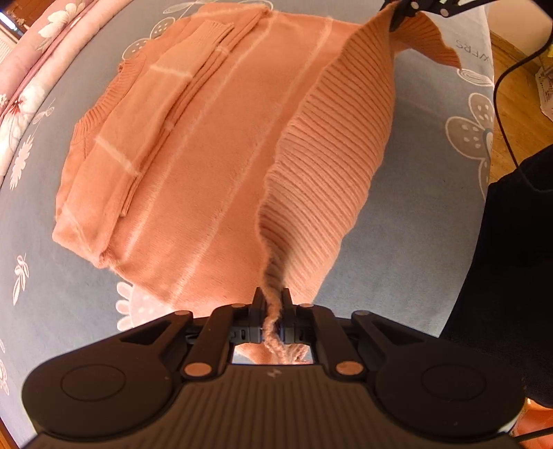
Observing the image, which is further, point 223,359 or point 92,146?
point 92,146

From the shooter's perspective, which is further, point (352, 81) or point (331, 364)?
point (352, 81)

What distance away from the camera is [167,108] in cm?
27.1

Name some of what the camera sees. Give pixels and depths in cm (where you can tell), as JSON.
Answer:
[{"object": "salmon-pink knit sweater", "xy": [214, 145], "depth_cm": 27.1}, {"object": "black cable", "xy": [496, 96]}, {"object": "blue flowered bedsheet", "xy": [69, 269], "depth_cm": 29.4}, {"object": "pink floral quilt", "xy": [31, 62]}]

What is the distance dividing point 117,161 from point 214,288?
0.645 ft

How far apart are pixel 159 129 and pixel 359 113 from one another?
0.765 ft

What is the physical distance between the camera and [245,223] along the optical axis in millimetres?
251

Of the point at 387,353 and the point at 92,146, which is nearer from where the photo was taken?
the point at 387,353

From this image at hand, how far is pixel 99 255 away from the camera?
0.253 metres

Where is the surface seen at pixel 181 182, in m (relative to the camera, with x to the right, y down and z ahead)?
(-0.101, -0.055, 0.269)

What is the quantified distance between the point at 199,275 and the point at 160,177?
0.124 meters

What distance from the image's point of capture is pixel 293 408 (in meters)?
0.047

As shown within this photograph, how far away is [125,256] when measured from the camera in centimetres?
26.6

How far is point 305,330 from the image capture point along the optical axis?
10.0cm

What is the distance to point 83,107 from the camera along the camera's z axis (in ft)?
1.184

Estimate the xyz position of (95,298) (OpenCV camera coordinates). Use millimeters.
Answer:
(-237, 87, 276)

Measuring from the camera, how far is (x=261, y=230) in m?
0.139

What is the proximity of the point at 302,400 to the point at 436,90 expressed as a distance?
14.17 inches
